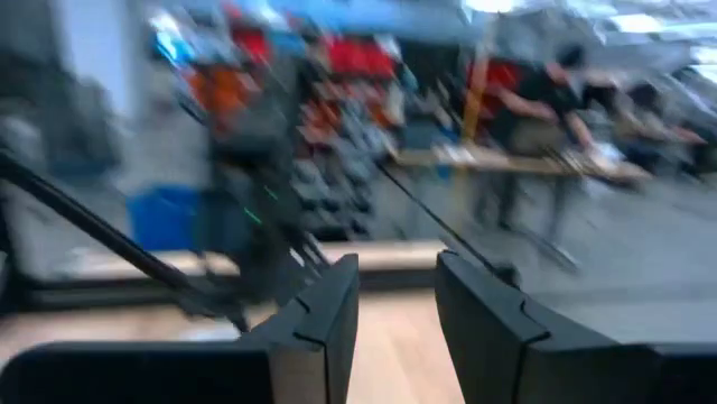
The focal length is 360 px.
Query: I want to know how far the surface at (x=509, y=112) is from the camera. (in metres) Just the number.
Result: 2.908
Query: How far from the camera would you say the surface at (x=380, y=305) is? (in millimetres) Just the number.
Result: 606
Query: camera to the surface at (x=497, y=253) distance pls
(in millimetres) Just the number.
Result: 2901
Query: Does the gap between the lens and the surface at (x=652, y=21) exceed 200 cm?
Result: Yes.
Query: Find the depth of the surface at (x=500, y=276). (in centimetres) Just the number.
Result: 68.6
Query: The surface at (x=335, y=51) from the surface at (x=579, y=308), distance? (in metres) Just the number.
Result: 2.170
